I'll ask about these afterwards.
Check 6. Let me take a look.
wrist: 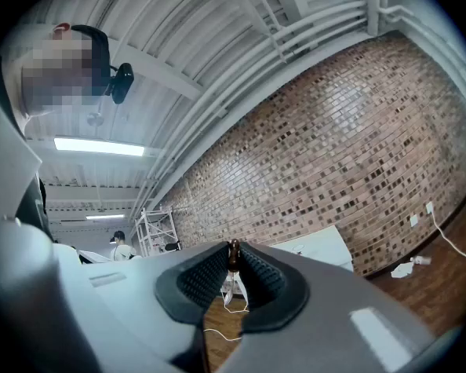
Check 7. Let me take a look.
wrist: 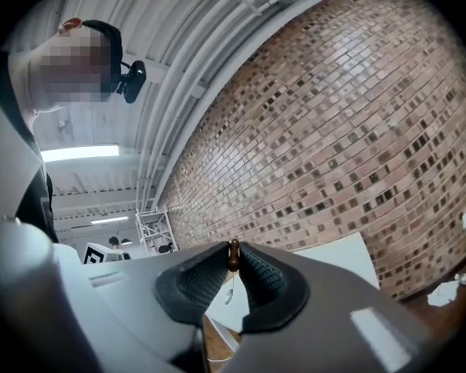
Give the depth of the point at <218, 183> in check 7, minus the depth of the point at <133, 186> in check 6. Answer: -1.74 m
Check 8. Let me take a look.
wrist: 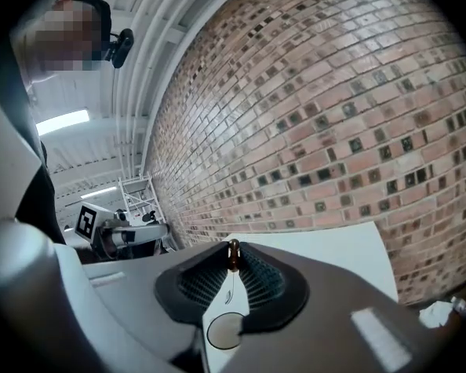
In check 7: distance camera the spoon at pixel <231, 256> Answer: 0.10 m
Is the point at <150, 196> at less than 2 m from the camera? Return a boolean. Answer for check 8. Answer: false
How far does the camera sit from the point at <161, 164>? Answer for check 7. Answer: 2.24 m
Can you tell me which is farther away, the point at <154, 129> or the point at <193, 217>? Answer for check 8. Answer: the point at <154, 129>
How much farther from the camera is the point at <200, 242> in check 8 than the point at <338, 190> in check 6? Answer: 0.43 m
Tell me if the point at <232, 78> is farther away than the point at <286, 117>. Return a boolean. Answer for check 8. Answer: true
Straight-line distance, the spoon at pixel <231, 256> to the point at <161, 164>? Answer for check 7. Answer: 2.66 m
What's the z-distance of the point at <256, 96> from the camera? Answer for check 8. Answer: 0.46 m
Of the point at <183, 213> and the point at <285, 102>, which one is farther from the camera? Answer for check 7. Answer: the point at <183, 213>
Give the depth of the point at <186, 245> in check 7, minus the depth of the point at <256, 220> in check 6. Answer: 0.54 m
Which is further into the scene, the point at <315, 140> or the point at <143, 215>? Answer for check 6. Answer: the point at <143, 215>
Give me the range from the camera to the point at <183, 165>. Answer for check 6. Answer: 2.29 m
